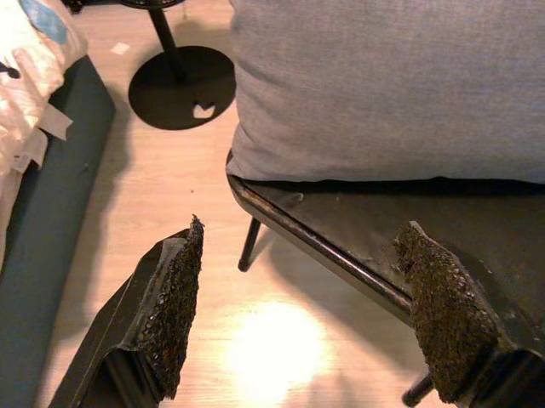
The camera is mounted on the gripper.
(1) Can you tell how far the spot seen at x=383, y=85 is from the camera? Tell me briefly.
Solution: The depth is 25.5 cm.
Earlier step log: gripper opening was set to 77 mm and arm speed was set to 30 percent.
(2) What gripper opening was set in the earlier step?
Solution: The gripper opening was set to 77 mm.
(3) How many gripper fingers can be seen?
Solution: Two gripper fingers can be seen.
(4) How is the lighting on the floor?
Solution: Warm, with a bright glare spot
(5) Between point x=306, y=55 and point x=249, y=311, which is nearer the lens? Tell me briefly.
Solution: That would be point x=306, y=55.
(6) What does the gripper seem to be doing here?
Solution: It seems to be approaching a dark seat with a grey cushion on it, perhaps to handle the cushion.
